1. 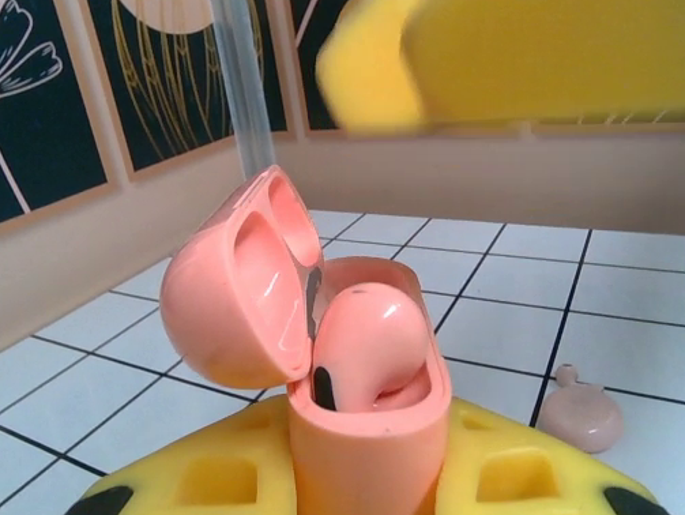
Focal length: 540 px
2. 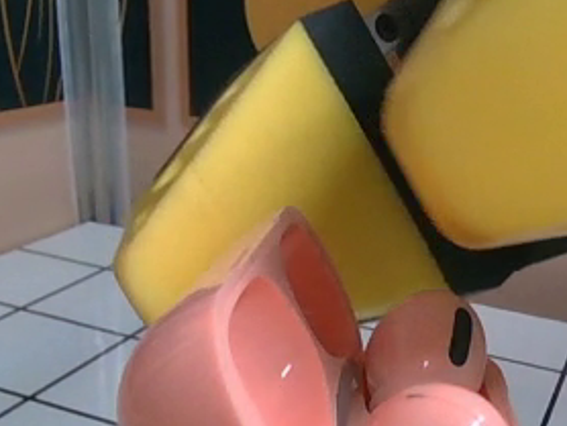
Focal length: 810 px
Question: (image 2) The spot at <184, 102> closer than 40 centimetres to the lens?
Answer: nope

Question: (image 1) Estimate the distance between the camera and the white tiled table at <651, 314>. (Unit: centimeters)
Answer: around 45.9 centimetres

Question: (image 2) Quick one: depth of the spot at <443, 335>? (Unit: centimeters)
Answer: around 7.7 centimetres

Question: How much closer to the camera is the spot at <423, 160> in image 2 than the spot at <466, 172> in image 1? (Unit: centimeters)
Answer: 67.8 centimetres

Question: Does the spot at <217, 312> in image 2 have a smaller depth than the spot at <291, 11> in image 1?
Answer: yep

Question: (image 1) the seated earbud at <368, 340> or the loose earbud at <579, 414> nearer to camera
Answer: the seated earbud

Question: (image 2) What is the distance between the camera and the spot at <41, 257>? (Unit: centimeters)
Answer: around 75.3 centimetres

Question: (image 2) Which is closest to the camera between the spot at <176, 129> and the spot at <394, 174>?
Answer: the spot at <394, 174>

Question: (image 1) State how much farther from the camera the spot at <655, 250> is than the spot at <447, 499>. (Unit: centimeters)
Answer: around 50.2 centimetres

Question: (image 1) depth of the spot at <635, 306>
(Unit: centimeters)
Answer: around 47.1 centimetres

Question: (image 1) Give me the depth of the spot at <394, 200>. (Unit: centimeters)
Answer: around 82.1 centimetres

